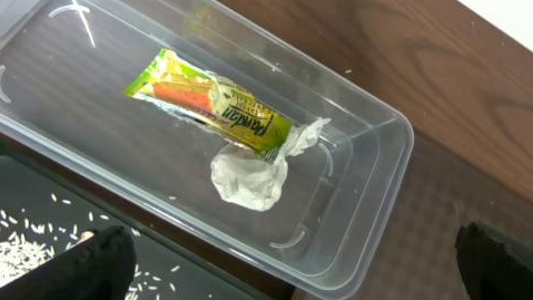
Sideways move to line up with the crumpled white tissue at pixel 249,180, please. Answer: Left by 0.033 m.
Which one is less far from the gripper tips: the yellow-green snack wrapper at pixel 213,105 or the black tray at pixel 1,192? Answer: The yellow-green snack wrapper.
how much further does the gripper need to advance to be level with the crumpled white tissue at pixel 249,180 Answer: Approx. 0.163 m.
